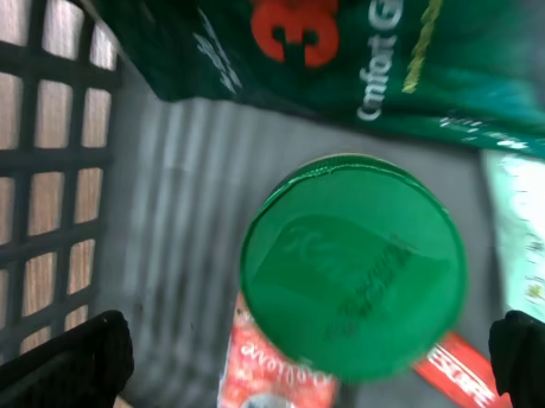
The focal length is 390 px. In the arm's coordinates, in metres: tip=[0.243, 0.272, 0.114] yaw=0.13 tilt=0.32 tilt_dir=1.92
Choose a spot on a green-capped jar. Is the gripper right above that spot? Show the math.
Green-capped jar: pixel (354, 273)
Where the gripper would land: (317, 302)
Gap right in the image ≈ 0.010 m
Gap up in the image ≈ 0.010 m
Image right, in the arm's axes = (cos(yaw), sin(yaw)) = (cos(0.13), sin(0.13)) = (0.992, 0.130)
Image up, in the arm's axes = (-sin(yaw), cos(yaw)) = (-0.130, 0.992)
Move = gap right × image right + gap up × image up = 0.010 × (0.992, 0.130) + 0.010 × (-0.130, 0.992) = (0.009, 0.011) m
New position = tip + move = (0.243, 0.272) + (0.009, 0.011) = (0.252, 0.283) m
Length of the move = √(0.009² + 0.011²) = 0.014 m
Lined up (within 0.02 m)? 0.014 < 0.02, so yes
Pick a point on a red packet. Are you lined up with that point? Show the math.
Red packet: pixel (454, 367)
Where the gripper would land: (317, 302)
Gap right in the image ≈ 0.064 m
Gap up in the image ≈ -0.064 m
Image right, in the arm's axes = (cos(yaw), sin(yaw)) = (cos(0.13), sin(0.13)) = (0.992, 0.130)
Image up, in the arm's axes = (-sin(yaw), cos(yaw)) = (-0.130, 0.992)
Move = gap right × image right + gap up × image up = 0.064 × (0.992, 0.130) + (-0.064) × (-0.130, 0.992) = (0.072, -0.055) m
New position = tip + move = (0.243, 0.272) + (0.072, -0.055) = (0.315, 0.217) m
Length of the move = √(0.072² + (-0.055)²) = 0.091 m
Lined up (within 0.02 m)? 0.091 ≥ 0.02, so no
